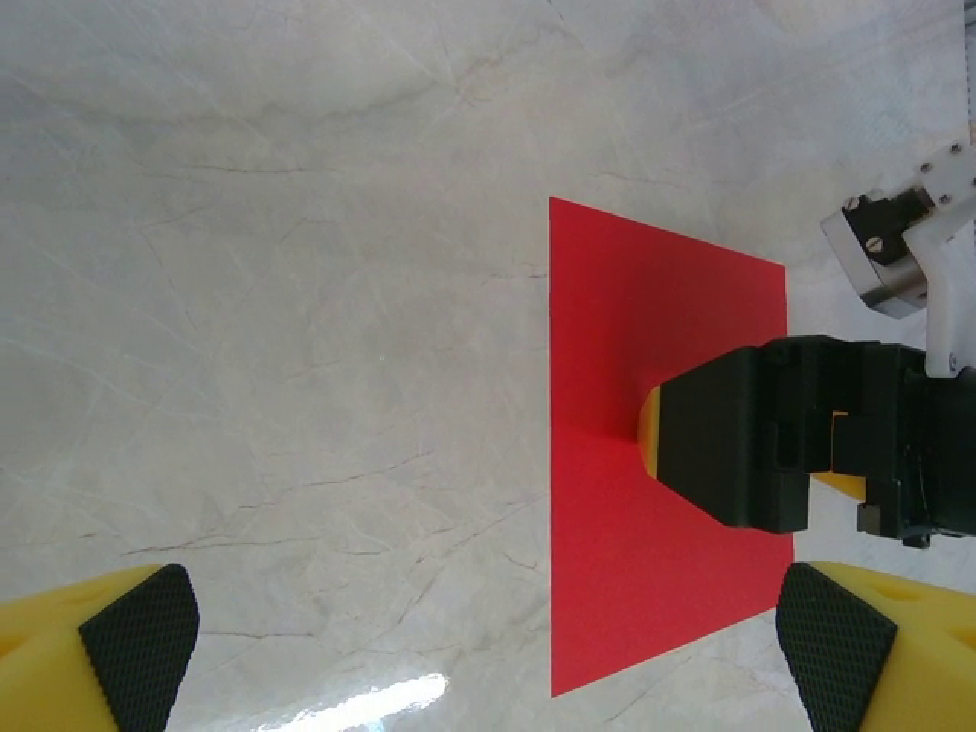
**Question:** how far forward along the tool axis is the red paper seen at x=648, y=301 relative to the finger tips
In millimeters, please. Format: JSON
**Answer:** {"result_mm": 186}

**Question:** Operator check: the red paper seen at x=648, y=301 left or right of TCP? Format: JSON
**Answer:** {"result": "right"}

